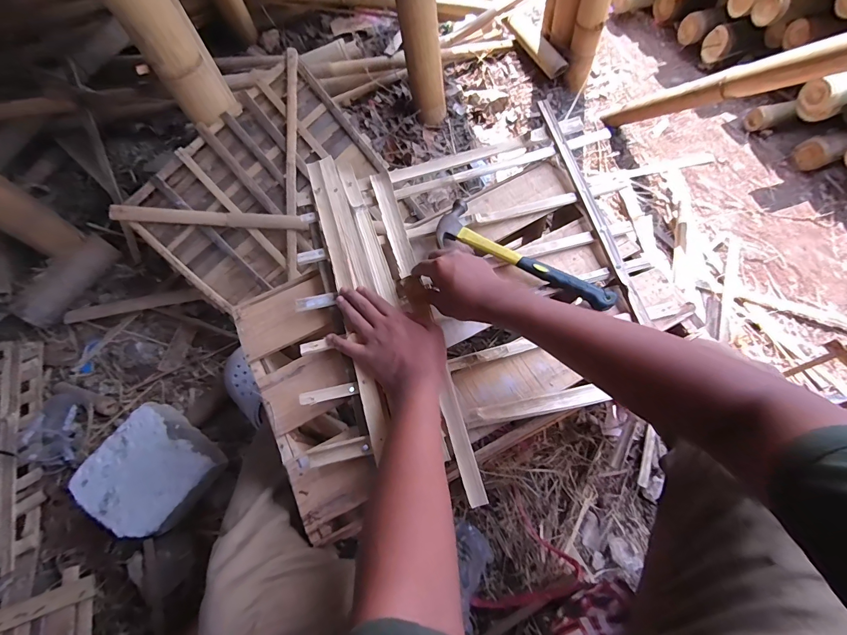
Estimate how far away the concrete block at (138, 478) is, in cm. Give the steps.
Endpoints: (195, 426), (100, 524)
True size: about 26.6 cm
Apparent size = sqrt((195 - 100)^2 + (524 - 426)^2) = 136 px
Focal length: about 380 px
Depth = focal length * true size / apparent size = 380 * 26.6 / 136 = 74.3 cm
